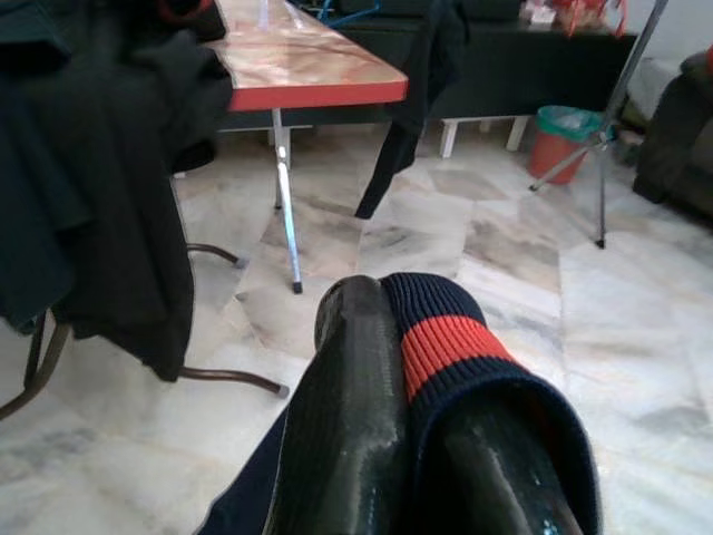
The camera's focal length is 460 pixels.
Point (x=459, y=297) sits 7.8 centimeters from the camera.
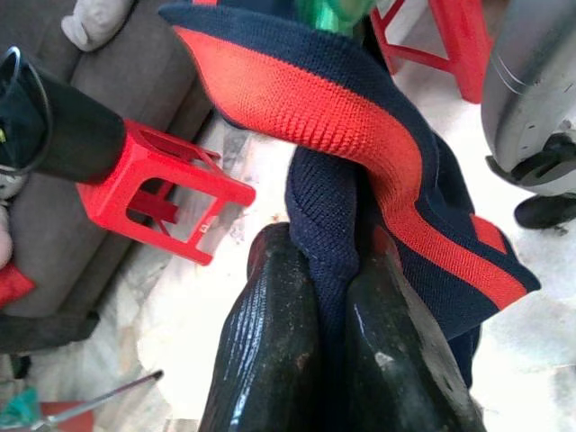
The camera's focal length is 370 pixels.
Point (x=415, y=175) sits 8.6 centimeters from the camera.
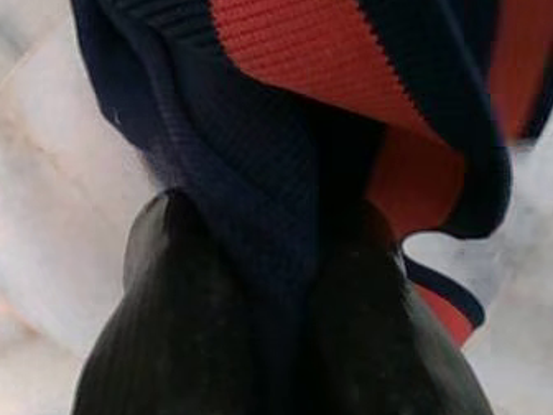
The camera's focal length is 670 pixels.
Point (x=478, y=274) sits 68.3 centimeters from the camera.
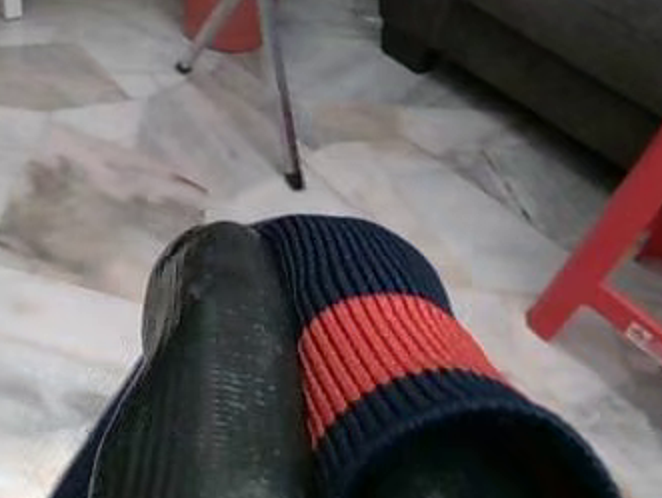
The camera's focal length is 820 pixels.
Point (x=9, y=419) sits 92.2 centimeters from the camera.
